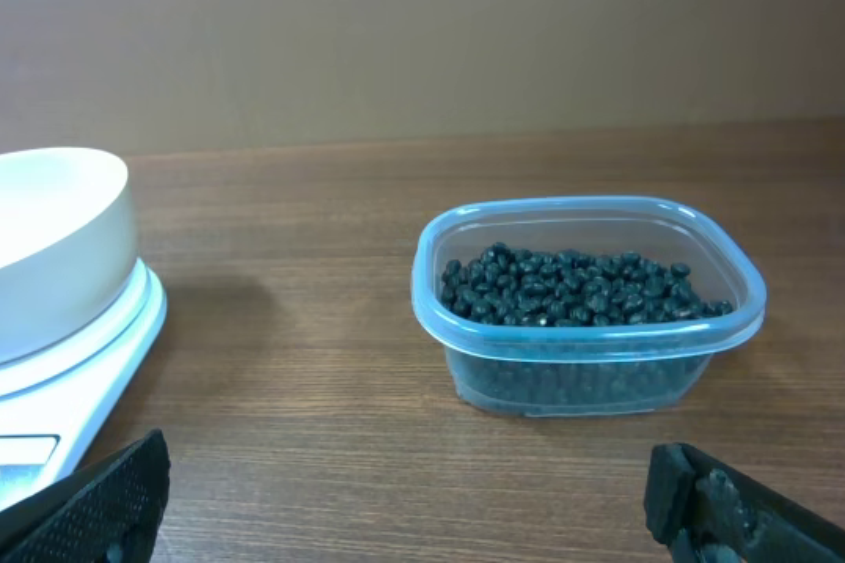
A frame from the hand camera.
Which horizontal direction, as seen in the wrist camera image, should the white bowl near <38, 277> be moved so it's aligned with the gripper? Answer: Right
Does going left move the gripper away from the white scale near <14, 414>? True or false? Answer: False
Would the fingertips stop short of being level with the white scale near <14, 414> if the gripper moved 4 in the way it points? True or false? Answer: True
